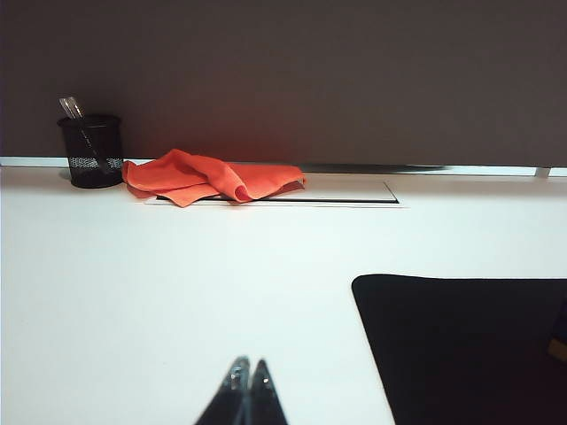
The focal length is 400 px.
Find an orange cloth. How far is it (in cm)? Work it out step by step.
Pixel: (183, 177)
Edge pixels: (122, 169), (275, 192)
Size in the image = sqrt((275 - 122)^2 + (192 - 169)^2) = 155 px
Real size: about 25.5 cm
Distance = focal length * real size / size in the image = 400 * 25.5 / 155 = 65.8 cm
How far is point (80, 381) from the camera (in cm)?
30.0
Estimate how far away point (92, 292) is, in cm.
39.6
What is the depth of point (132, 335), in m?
0.345
